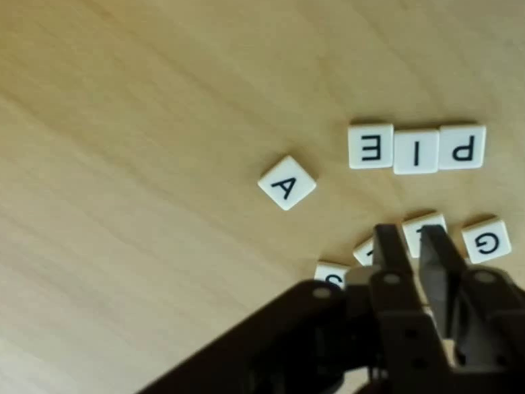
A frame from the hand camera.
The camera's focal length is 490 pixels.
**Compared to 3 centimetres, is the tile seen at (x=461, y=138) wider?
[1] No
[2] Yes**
[1] No

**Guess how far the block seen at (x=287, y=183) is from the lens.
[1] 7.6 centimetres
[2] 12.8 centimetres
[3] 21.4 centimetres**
[3] 21.4 centimetres

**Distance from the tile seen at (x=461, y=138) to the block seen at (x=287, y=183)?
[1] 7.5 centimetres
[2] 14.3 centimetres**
[1] 7.5 centimetres

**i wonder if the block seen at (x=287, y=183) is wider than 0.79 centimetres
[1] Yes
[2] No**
[1] Yes

